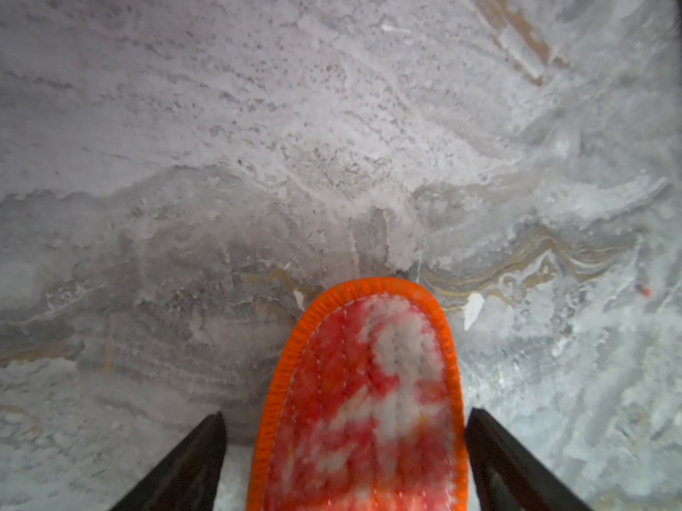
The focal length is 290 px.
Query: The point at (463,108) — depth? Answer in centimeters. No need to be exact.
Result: 10 cm
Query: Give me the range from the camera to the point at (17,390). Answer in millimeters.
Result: 90 mm
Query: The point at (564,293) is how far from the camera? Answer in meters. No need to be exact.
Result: 0.10 m
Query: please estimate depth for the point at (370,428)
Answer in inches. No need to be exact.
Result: 3 in
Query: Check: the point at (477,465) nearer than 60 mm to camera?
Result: no
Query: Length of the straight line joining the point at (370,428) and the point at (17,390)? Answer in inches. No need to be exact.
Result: 4 in
